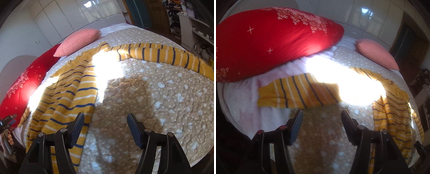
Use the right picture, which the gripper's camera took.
Distance of point (341,63) from the lens, in cm? -> 38.4 centimeters
Depth of point (305,99) from the viewer, in cm? -> 20.5 centimeters
Find the distance between the pink cushion @ (376,53) and the camera. In cm, please. -> 47.9 centimeters
What's the camera's distance to point (386,114), in cm? -> 20.0 centimeters
Range to point (339,129), in cm? -> 17.4 centimeters
I need to know: is the big red pillow @ (269,44) nearer the camera than point (385,43) is? -> Yes
